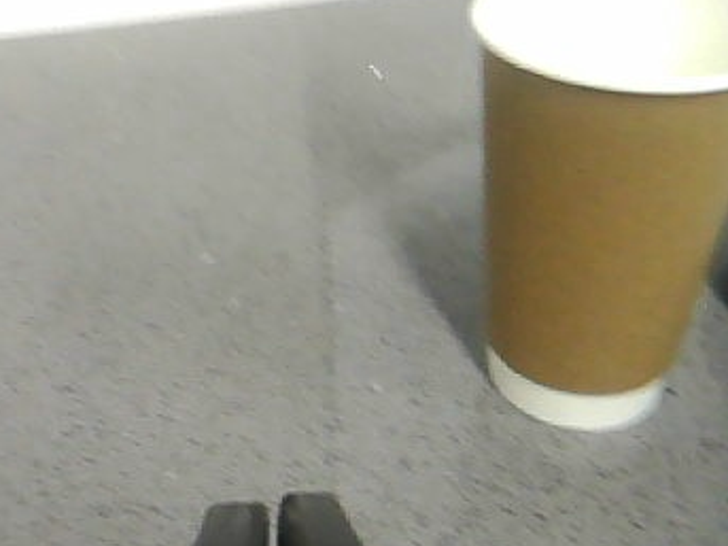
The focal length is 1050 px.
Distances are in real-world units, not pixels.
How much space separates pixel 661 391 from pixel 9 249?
26.8 centimetres

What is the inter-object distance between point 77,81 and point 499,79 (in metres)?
0.348

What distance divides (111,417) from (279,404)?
5.8 cm

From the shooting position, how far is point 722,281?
0.429 m

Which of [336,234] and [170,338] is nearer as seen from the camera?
[170,338]

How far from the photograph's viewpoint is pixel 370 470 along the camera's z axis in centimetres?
33.8

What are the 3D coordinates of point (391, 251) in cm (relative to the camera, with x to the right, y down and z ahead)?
(1.1, -0.9, 44.7)

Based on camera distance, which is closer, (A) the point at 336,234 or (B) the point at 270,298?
(B) the point at 270,298

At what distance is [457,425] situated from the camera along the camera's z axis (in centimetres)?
35.6

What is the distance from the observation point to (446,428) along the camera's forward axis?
356mm

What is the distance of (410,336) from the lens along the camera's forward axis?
15.62 inches

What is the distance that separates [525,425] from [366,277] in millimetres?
102

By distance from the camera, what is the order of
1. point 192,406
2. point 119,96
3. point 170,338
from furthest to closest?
point 119,96 > point 170,338 > point 192,406

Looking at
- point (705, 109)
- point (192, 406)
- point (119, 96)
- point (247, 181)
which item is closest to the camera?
point (705, 109)

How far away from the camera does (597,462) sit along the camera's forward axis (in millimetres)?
344

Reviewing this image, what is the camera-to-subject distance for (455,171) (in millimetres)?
505

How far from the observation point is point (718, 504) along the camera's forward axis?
1.085 ft

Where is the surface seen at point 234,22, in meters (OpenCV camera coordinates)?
(-0.081, -0.156, 0.652)

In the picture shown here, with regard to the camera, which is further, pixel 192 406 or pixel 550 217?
pixel 192 406

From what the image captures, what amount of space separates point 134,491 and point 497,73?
16.8cm

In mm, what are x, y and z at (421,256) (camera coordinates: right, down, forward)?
(24, -7, 444)

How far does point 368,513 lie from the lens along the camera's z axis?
1.058 ft

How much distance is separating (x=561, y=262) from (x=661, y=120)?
0.055 metres
